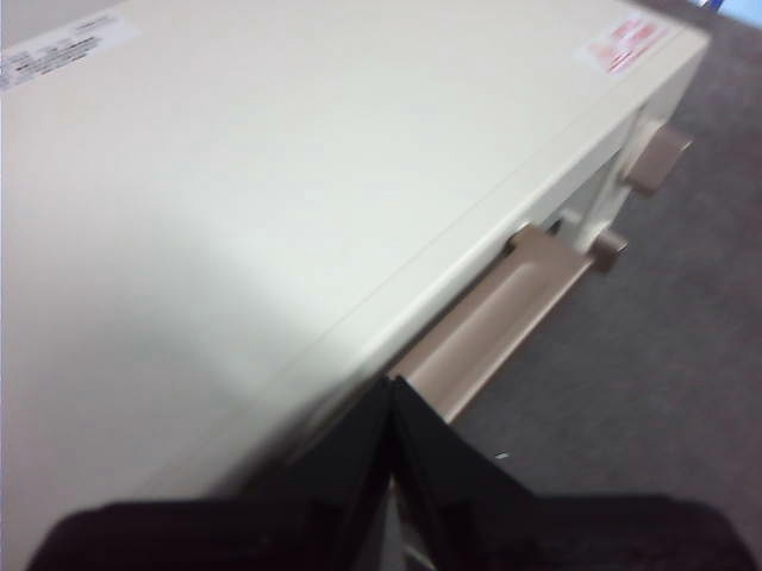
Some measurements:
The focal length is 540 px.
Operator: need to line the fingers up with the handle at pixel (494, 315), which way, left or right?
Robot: right
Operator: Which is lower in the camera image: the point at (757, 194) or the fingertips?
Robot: the fingertips
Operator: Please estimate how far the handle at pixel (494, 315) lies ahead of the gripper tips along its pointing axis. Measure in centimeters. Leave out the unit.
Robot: 5.5
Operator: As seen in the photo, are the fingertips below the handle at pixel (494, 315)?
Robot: yes
